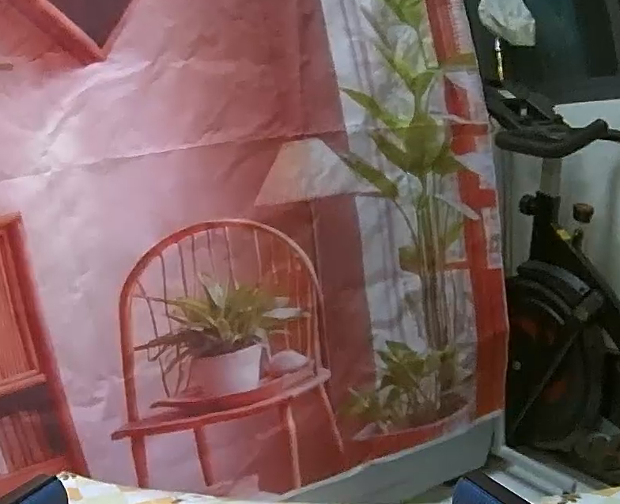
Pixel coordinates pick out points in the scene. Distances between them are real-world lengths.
The distance of pixel (368, 371) from pixel (186, 369) is about 41cm.
The straight-line distance between pixel (324, 278) and pixel (551, 479) is 79cm.
The estimated depth of pixel (346, 112) from the camera is 120cm.
The camera's distance to pixel (551, 479) comes out to 133cm.
Taking depth into account, pixel (346, 112) and pixel (584, 430) are 98cm apart.
